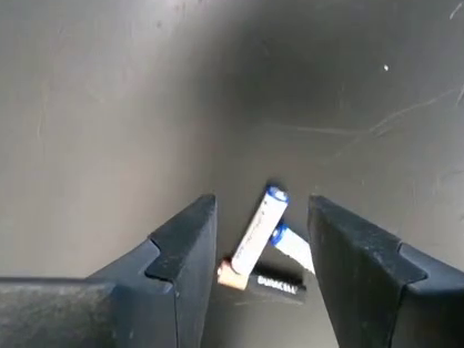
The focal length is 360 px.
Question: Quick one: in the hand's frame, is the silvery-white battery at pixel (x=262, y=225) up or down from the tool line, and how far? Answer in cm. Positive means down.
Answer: 2.7

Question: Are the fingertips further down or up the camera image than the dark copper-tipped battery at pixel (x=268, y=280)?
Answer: up

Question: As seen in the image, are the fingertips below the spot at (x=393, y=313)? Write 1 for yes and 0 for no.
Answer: 0

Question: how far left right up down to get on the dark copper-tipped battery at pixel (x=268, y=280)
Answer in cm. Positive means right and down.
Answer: 0.7, 5.7

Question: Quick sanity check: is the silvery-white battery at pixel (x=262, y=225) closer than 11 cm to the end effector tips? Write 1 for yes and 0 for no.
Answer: 1

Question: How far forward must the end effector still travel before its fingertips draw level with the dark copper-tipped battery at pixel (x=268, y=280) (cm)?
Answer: 3.8

